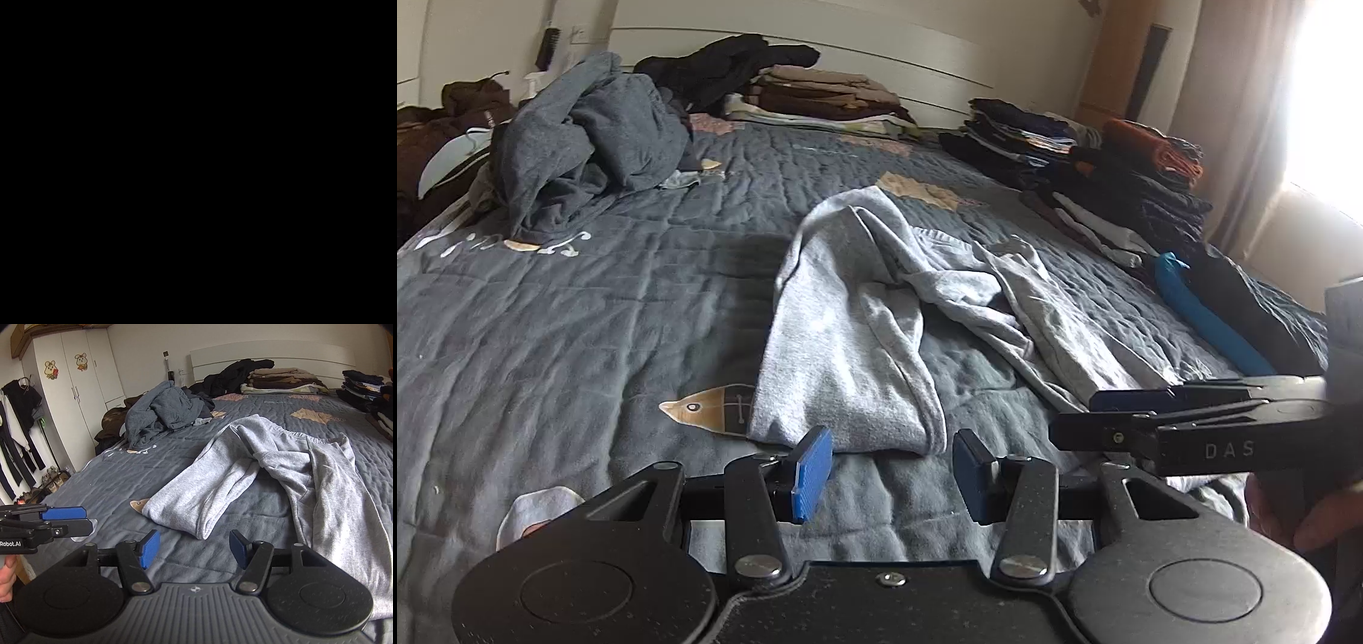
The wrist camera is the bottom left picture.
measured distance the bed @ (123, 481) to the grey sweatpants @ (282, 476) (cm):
40.3
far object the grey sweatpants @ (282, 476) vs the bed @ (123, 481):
bed
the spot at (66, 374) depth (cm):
136.0
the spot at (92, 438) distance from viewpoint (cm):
190.5
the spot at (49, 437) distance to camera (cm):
156.9
